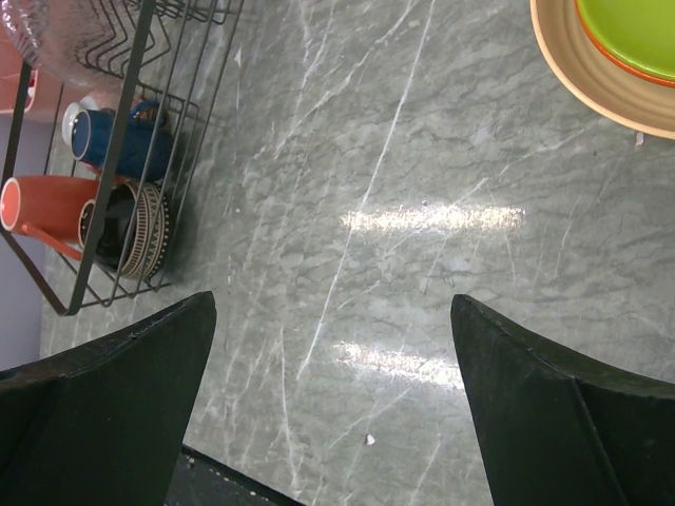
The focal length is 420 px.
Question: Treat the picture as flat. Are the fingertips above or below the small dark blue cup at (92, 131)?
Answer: Below

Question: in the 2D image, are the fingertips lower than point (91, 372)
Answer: No

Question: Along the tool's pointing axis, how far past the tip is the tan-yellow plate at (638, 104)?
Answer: 110 mm

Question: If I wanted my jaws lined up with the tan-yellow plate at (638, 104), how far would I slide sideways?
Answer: Right 154 mm

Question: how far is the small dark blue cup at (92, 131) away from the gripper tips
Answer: 359 mm

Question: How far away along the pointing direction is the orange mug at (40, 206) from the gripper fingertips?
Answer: 235 mm

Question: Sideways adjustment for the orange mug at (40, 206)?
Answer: Left 324 mm

